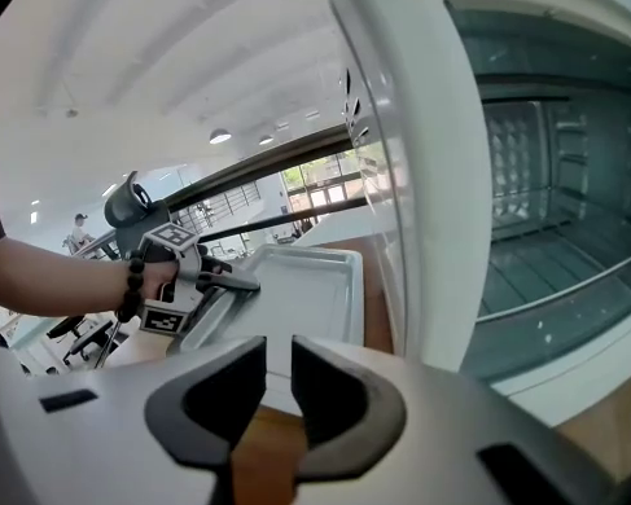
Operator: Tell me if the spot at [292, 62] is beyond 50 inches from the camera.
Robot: yes
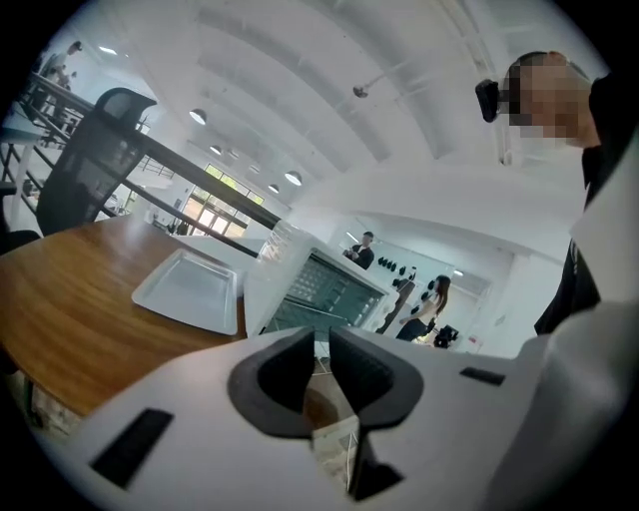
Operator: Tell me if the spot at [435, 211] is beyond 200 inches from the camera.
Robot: no
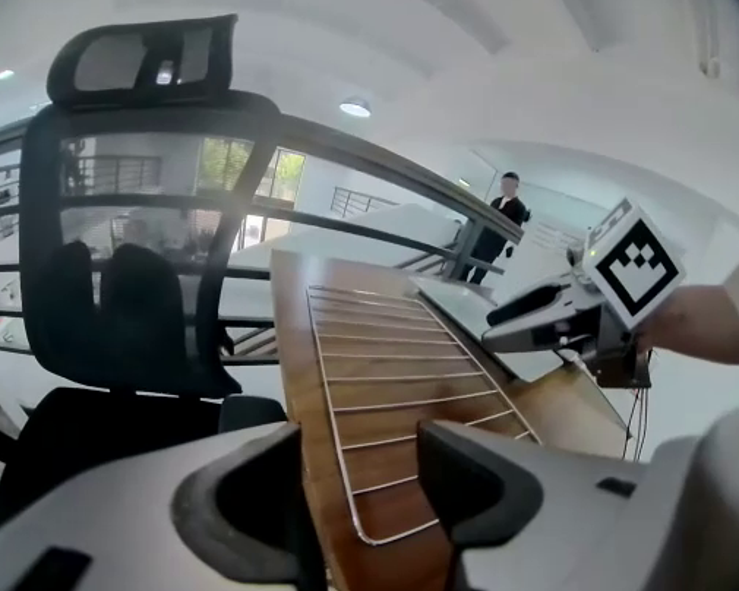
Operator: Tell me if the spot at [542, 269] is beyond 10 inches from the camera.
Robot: yes
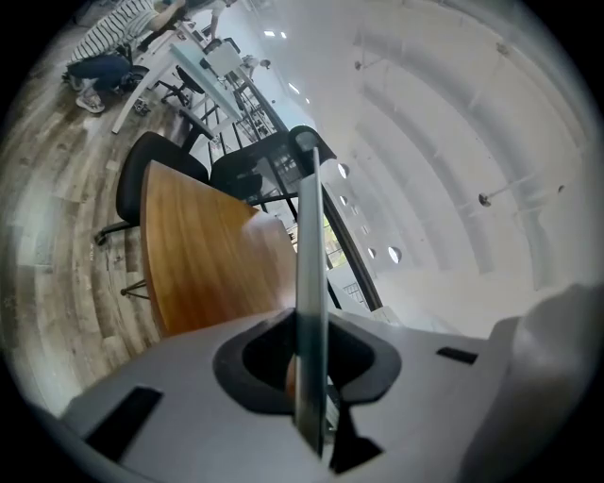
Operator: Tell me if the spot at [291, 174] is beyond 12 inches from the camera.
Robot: yes
